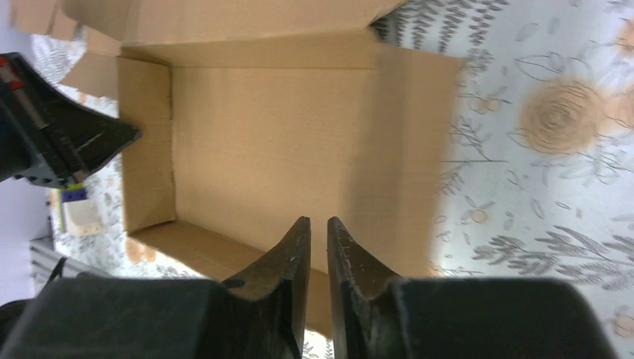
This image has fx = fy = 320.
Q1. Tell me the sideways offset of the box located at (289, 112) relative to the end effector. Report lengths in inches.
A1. It's 1.1 in to the left.

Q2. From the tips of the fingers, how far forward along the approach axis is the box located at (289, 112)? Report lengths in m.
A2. Approx. 0.154 m.

